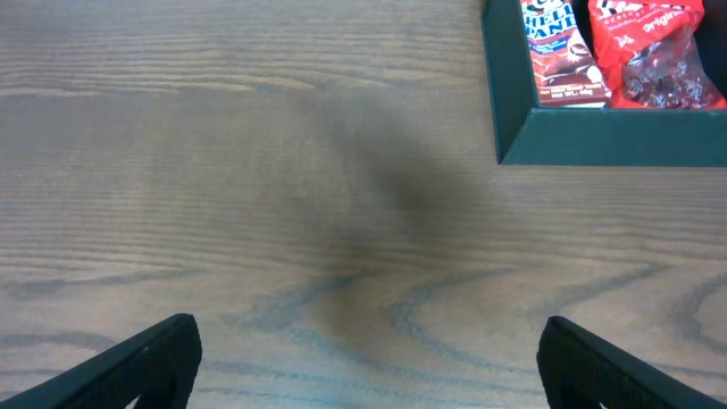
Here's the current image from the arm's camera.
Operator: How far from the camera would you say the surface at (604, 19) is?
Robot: Somewhere near 324 millimeters.
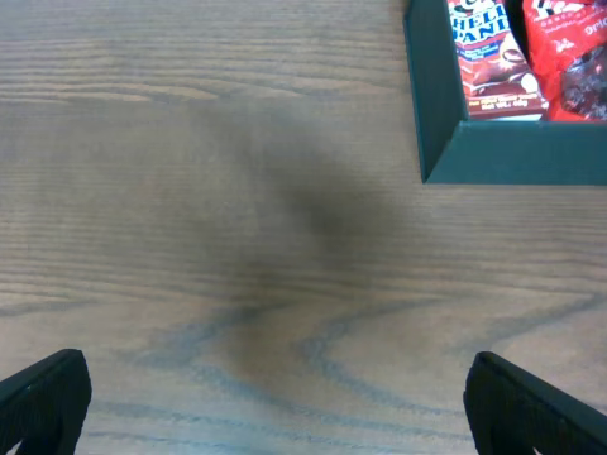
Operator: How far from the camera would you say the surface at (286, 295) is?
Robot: Somewhere near 292 millimeters.
